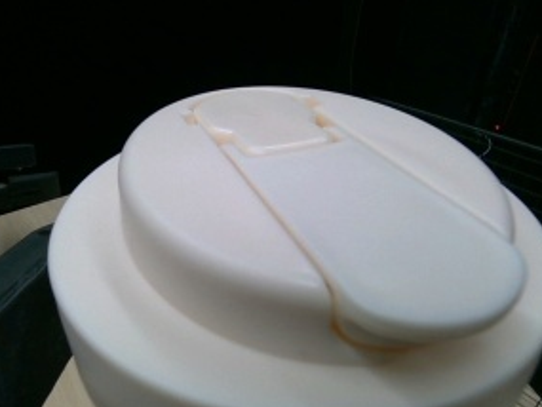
Point column 463, row 63: more than 0.94 metres from the lens or not?
yes
Tell which is farther away: point column 425, row 59 or point column 510, row 88.
point column 510, row 88
Let me check the distance from point column 14, row 221 to point column 425, row 59. I need it in metres.
1.49 metres
Can you tell how far point column 341, row 73 is from the camera, in metres?
1.63 metres
From the camera, how far is point column 14, row 221, in metres?
0.47 metres
Depth estimate for point column 461, row 61, please. I need it in metres.
1.50 metres
what depth is point column 451, row 77 at
I need it in metres.
1.54 metres
